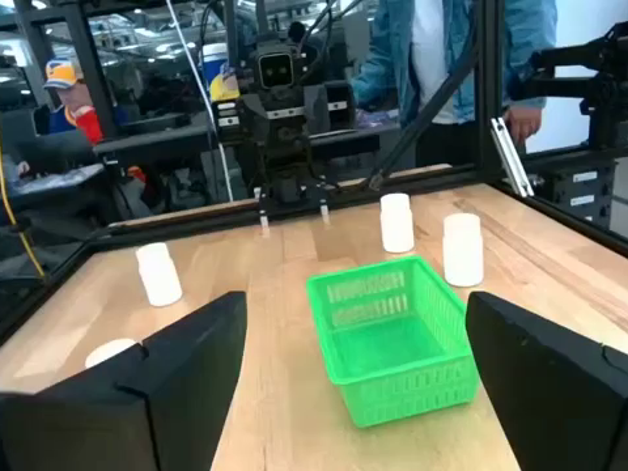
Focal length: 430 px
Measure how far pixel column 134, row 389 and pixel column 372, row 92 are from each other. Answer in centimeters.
120.8 centimeters

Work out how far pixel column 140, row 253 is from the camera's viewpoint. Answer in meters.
0.511 meters

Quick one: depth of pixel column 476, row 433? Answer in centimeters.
26.4 centimeters

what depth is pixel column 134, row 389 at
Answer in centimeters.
6.1 centimeters

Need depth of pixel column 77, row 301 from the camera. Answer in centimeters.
56.9 centimeters

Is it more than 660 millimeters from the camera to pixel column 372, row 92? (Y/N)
Y

